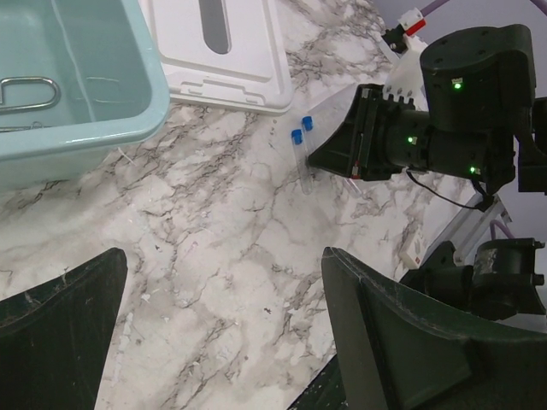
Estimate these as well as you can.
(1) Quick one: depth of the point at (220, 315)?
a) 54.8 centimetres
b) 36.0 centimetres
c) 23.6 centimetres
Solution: b) 36.0 centimetres
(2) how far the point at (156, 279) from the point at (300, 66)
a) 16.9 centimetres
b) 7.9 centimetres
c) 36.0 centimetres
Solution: c) 36.0 centimetres
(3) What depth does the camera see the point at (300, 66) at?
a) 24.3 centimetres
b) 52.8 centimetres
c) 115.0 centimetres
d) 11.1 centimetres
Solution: b) 52.8 centimetres
